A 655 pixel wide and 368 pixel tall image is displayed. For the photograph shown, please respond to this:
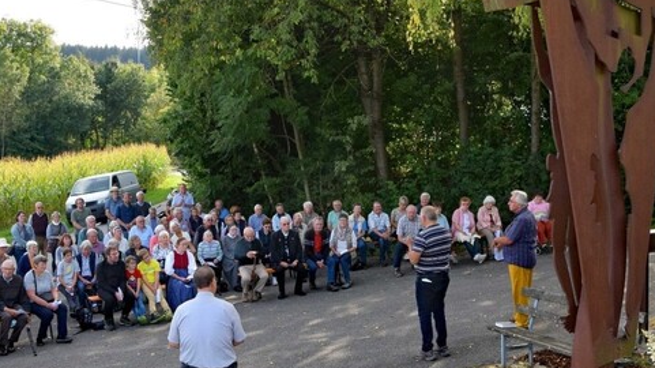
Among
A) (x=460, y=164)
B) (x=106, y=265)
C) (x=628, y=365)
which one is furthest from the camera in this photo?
(x=460, y=164)

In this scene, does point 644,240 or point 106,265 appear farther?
point 106,265

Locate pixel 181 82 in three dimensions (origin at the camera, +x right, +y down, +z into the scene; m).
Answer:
(-3.27, -2.27, 18.66)

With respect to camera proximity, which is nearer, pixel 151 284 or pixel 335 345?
pixel 335 345

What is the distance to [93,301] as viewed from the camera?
13210mm

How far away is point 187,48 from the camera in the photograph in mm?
18370

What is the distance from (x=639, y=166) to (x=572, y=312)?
3.77 feet

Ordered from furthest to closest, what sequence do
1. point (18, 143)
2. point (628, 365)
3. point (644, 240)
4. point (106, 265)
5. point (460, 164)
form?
point (18, 143) > point (460, 164) > point (106, 265) > point (628, 365) > point (644, 240)

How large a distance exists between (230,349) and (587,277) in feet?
9.00

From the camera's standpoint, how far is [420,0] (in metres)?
10.7

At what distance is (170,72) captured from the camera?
739 inches

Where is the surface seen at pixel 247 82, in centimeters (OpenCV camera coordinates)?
(-178, -225, 1850)

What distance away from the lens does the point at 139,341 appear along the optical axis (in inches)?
473

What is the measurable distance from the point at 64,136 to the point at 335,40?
1708 inches

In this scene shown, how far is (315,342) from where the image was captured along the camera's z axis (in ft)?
35.6

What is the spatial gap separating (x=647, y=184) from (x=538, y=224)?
1029 cm

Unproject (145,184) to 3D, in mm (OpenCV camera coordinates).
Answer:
(-8711, 26, 39982)

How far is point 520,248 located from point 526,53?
33.6ft

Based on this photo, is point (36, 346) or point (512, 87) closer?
point (36, 346)

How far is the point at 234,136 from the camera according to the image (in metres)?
19.2

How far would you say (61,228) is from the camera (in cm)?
1762

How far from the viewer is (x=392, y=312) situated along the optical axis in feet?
40.1

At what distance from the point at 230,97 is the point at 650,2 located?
1378 centimetres
